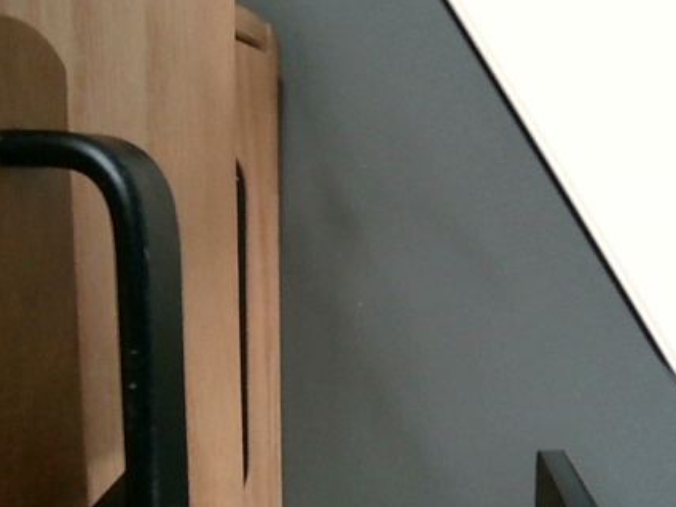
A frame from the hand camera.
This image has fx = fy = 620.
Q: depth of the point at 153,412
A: Approximately 0.117 metres.
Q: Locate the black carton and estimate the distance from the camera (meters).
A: The camera can't see the black carton from here.
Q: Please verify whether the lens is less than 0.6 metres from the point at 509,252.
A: Yes.
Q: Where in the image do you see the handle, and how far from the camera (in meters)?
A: 153,349, 0.117 metres
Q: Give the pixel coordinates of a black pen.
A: I can't tell, because I don't see any black pen.
